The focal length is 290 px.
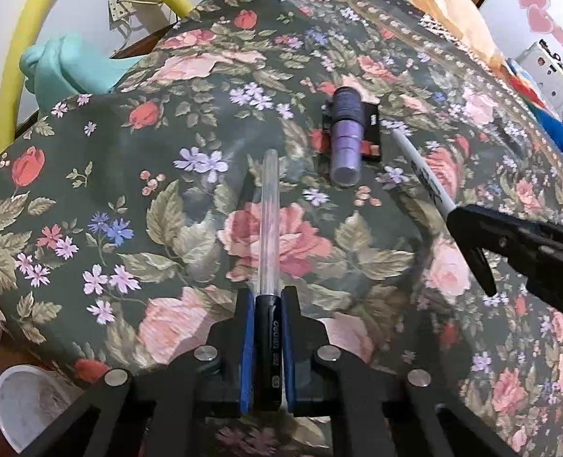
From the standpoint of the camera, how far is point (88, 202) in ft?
0.462

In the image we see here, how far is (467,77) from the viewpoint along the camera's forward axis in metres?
0.314

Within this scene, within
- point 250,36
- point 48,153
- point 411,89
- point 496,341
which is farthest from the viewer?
point 411,89

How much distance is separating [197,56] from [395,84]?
0.222 m

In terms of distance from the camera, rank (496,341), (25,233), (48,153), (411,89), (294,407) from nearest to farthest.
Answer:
(294,407) < (25,233) < (48,153) < (496,341) < (411,89)

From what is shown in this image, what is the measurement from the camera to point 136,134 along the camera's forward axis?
154mm

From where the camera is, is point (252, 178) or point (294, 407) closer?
point (294, 407)

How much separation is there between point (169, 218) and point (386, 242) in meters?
0.124

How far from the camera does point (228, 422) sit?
10.2 centimetres

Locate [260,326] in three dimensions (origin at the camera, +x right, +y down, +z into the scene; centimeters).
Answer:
(-0.8, 3.7, 10.6)

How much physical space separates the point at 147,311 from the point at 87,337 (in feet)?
0.108

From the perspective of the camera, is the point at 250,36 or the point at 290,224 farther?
the point at 250,36

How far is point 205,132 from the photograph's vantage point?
0.543 feet

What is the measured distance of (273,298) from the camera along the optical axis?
11.4cm

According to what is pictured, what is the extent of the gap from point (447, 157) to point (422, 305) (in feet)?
0.431

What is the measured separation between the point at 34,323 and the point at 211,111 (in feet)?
0.520

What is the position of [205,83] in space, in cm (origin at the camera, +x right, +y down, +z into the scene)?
(-4.9, -9.6, 17.2)

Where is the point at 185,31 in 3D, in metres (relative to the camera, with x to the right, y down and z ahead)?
(-0.099, -0.206, 0.243)

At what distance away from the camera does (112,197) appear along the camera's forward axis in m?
0.145

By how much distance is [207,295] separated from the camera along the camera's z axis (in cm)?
13.5

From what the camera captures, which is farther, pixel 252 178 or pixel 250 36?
pixel 250 36

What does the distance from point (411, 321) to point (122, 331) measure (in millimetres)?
174

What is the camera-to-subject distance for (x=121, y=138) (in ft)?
0.496
